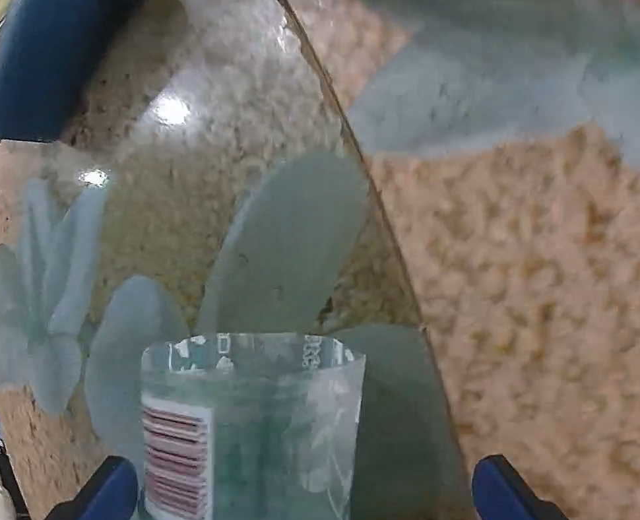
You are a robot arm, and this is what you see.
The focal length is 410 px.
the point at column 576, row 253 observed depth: 104 mm
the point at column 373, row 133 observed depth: 131 mm
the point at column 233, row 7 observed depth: 159 mm
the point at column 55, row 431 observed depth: 190 mm
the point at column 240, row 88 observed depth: 152 mm
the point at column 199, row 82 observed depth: 161 mm
